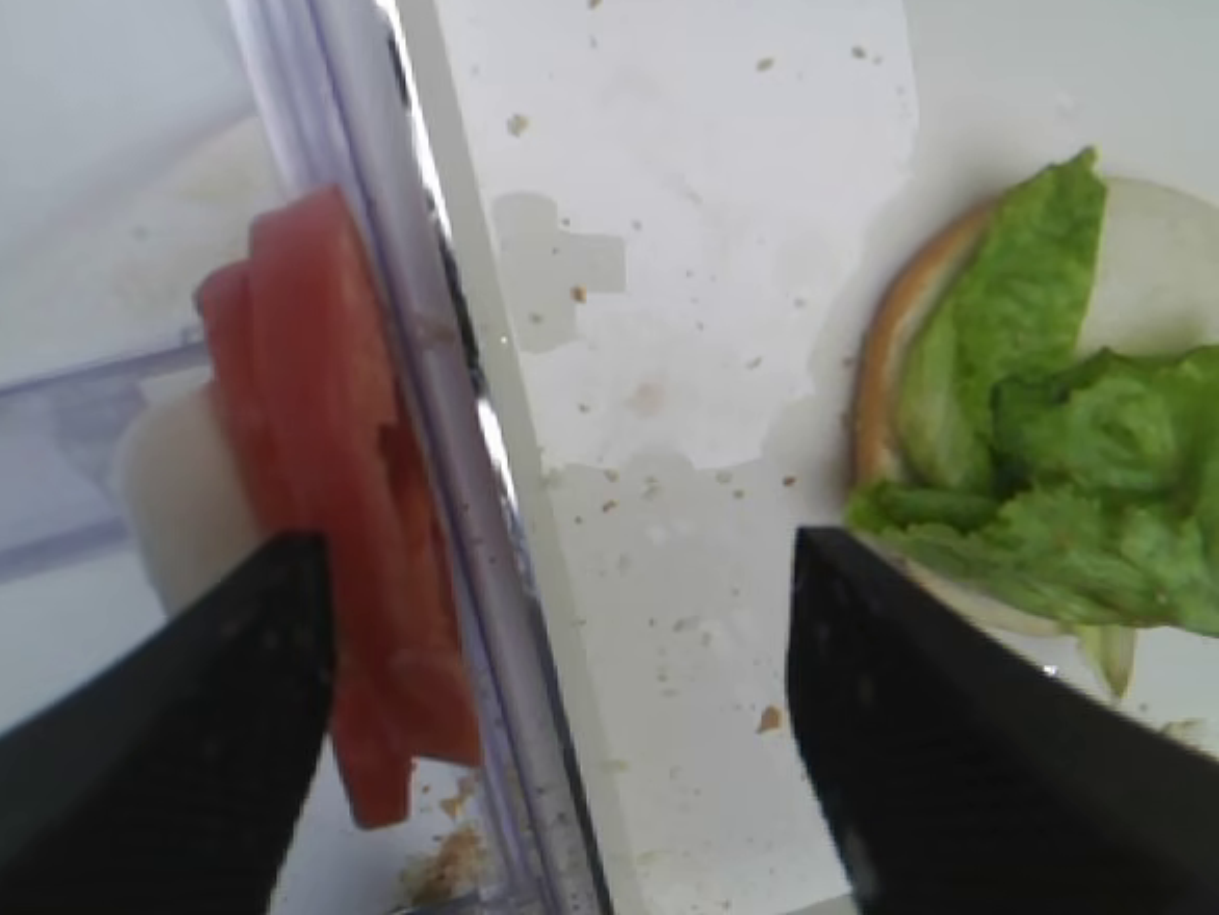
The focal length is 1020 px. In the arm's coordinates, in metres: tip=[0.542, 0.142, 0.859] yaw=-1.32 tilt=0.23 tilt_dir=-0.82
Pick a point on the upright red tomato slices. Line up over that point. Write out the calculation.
Upright red tomato slices: at (335, 523)
Where the gripper would land: (474, 411)
Offset right in the image ≈ -0.026 m
Offset up in the image ≈ 0.008 m, after correcting for the viewing angle (in raw pixels, the point is below the landing spot)
Image right, in the arm's axes = (cos(yaw), sin(yaw)) = (cos(-1.32), sin(-1.32)) = (0.248, -0.969)
Image up, in the arm's axes = (-sin(yaw), cos(yaw)) = (0.969, 0.248)
Move = offset right × image right + offset up × image up = -0.026 × (0.248, -0.969) + 0.008 × (0.969, 0.248) = (0.001, 0.027) m
Goal = tip + move = (0.542, 0.142) + (0.001, 0.027) = (0.543, 0.169) m
Length of the move = √(0.001² + 0.027²) = 0.027 m
Lined up already (within 0.02 m)? 0.027 ≥ 0.02, so no
